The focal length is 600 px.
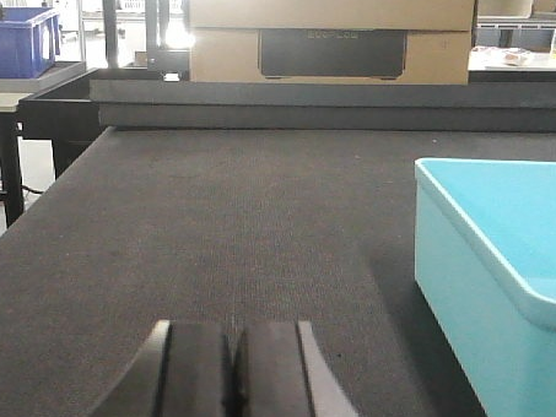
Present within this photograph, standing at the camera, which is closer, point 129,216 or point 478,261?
point 478,261

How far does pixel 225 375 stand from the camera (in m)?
0.094

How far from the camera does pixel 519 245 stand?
20.55 inches

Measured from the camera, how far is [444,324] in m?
0.440

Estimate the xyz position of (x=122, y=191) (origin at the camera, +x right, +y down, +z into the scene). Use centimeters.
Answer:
(-18.8, -2.0, 72.2)

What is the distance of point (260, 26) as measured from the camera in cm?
98.8

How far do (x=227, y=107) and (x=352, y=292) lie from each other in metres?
0.550

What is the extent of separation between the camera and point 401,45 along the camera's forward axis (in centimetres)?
102.5

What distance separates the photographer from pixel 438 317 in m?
0.459

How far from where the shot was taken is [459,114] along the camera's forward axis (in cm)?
103.0

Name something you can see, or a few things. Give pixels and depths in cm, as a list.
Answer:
- large cardboard box [334, 14]: 99.6 cm
- bin [524, 303]: 29.5 cm

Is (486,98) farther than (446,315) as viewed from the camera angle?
Yes

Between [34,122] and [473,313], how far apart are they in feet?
4.193

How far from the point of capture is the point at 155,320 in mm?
451

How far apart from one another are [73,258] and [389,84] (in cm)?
63.9

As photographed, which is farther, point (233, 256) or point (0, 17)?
point (0, 17)

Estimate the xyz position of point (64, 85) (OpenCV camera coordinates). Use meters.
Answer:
(-0.597, -0.345, 1.653)

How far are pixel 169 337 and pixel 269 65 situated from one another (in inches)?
36.97
